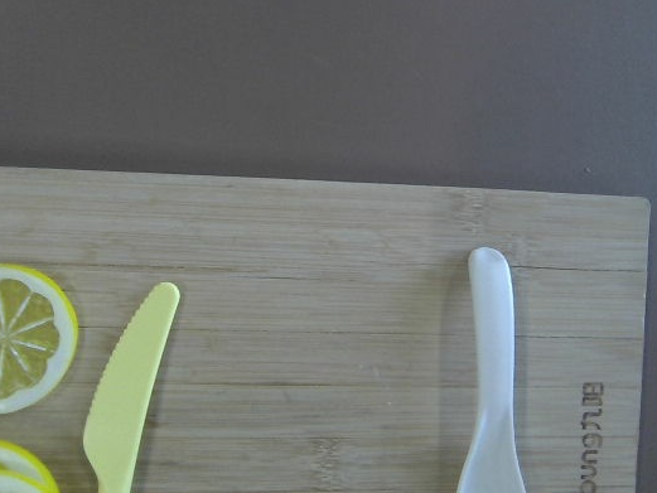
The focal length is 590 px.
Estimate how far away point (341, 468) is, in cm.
24.9
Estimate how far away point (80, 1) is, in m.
0.252
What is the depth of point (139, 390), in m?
0.234
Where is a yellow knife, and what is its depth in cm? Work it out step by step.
Location: (114, 429)
Edges: (101, 379), (150, 391)
Size in the image = √((150 − 101)² + (391 − 379)²) = 50 px
True size ≈ 2.0 cm
Depth = focal length × true size / size in the image = 590 × 2.0 / 50 = 23.6 cm
